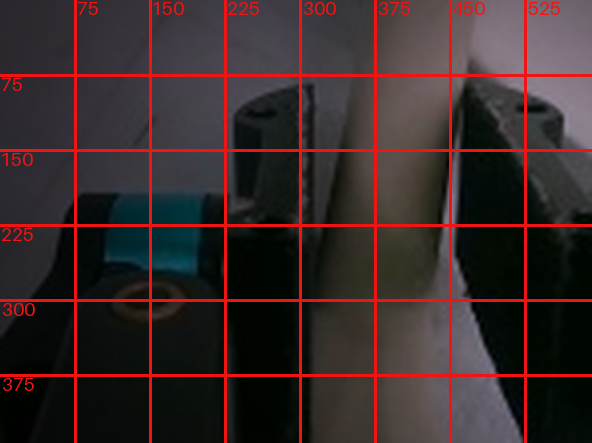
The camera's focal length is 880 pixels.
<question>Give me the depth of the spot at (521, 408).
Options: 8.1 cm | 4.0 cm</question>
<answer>8.1 cm</answer>
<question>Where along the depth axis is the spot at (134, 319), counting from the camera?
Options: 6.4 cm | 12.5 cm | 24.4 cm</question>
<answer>6.4 cm</answer>
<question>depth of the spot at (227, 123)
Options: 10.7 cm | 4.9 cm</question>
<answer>10.7 cm</answer>
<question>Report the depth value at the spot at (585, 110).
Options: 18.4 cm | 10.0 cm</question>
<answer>10.0 cm</answer>
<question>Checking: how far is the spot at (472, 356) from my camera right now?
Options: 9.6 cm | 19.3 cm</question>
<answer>9.6 cm</answer>
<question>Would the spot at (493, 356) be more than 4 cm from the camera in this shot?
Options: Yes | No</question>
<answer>Yes</answer>
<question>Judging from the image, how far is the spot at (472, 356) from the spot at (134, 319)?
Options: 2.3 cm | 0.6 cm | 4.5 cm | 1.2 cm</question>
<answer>4.5 cm</answer>
